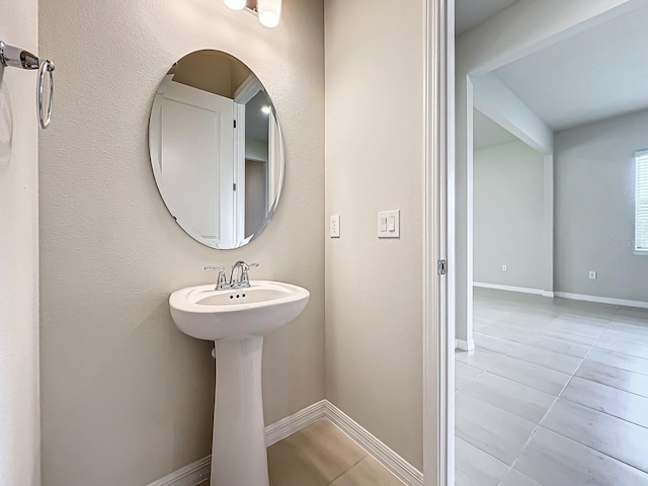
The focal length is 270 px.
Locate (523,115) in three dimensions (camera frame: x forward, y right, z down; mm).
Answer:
(3533, 2629, -1671)

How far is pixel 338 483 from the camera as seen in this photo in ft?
3.68

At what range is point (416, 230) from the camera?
109cm

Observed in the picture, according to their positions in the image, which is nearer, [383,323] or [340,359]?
[383,323]

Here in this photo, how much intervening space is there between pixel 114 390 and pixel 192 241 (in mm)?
599

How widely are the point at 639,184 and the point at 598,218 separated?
0.59 meters

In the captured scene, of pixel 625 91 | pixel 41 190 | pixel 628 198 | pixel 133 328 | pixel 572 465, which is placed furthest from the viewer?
pixel 628 198

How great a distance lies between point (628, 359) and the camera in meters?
2.18

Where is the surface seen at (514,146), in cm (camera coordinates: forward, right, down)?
(488, 346, -175)

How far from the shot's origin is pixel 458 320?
2.46 m

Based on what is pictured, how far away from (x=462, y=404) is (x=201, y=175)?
6.48 feet

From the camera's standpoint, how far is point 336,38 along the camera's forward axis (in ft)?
4.80

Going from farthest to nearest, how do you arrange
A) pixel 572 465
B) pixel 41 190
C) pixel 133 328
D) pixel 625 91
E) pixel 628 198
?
pixel 628 198
pixel 625 91
pixel 572 465
pixel 133 328
pixel 41 190

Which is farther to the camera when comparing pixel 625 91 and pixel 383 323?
pixel 625 91

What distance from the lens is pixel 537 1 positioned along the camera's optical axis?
1934mm

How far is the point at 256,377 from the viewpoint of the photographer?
3.45 ft

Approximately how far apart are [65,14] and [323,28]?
1.18 metres

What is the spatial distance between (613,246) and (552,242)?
27.6 inches

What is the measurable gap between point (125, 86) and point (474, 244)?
599 cm

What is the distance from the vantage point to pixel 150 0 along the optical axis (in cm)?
104

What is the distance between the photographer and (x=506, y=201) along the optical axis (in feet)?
16.5

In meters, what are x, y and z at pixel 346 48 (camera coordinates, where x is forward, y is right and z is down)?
(1.40, 0.12, -1.02)

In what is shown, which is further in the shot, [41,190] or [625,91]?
[625,91]
